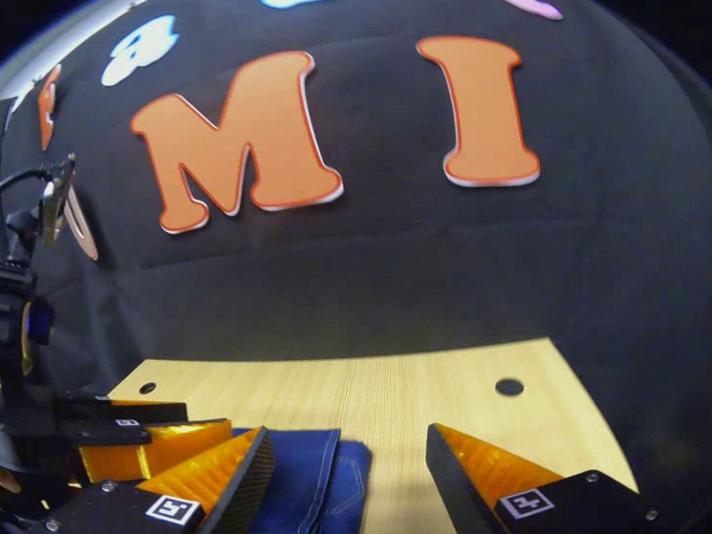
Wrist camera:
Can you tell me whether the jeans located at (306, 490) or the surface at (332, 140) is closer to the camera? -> The jeans located at (306, 490)
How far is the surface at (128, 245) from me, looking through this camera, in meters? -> 0.510 meters
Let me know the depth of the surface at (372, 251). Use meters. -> 0.498 meters
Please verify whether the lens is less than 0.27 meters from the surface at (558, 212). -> No
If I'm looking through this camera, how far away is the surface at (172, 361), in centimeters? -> 67.7 centimeters
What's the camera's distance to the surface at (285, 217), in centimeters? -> 47.1 centimeters
